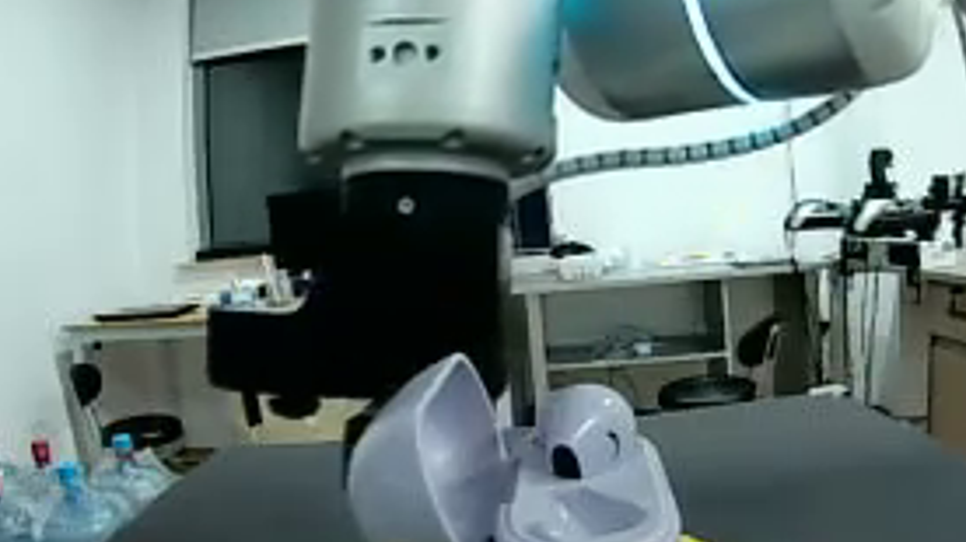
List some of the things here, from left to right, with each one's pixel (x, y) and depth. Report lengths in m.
large plastic water bottle: [36, 487]; 1.387 m
large plastic water bottle: [124, 477]; 1.540 m
grey desk: [638, 330]; 2.830 m

